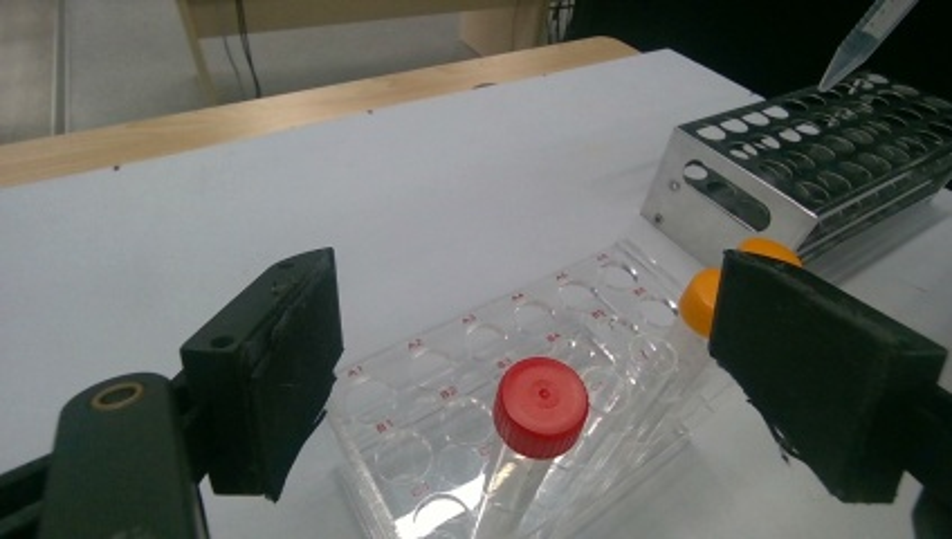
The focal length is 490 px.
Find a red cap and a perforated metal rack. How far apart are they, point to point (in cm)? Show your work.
Red cap: pixel (539, 409), depth ≈ 10.5 cm
Perforated metal rack: pixel (798, 167), depth ≈ 29.1 cm
Offset in the image plane ≈ 20.2 cm
Depth offset = 29.1 - 10.5 = 18.6 cm
Straight-line distance = √(offset in the image plane² + depth offset²) = √(20.2² + 18.6²) = 27.5 cm
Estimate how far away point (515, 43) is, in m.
1.856
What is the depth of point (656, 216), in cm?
35.2
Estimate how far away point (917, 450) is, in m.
0.064
